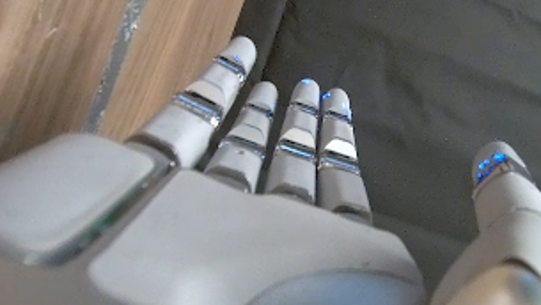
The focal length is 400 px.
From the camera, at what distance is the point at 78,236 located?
0.066 metres

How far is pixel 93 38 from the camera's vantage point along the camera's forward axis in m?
0.217

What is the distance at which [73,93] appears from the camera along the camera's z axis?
0.728ft

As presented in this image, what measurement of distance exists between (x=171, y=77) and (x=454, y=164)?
35.2cm

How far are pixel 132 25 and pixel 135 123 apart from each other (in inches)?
3.31

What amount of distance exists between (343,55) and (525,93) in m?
0.246

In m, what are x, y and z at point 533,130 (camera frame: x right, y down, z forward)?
(0.345, -0.025, 0.466)

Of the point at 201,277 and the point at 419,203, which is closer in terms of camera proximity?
the point at 201,277

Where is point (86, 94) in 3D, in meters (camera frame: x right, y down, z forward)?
(-0.095, -0.030, 0.235)

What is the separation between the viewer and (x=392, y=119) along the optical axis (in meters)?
0.482

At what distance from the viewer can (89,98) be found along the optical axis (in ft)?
0.787

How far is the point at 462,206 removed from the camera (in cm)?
48.6

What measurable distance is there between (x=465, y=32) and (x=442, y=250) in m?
0.263

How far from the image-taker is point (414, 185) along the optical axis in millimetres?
490

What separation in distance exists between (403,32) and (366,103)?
0.316 feet

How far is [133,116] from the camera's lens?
0.307 m

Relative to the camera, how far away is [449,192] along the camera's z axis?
1.595ft

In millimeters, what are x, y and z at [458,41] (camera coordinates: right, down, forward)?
(241, -131, 462)

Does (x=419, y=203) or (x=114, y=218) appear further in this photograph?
(x=419, y=203)

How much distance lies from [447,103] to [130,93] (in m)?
0.369

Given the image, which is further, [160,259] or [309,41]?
[309,41]
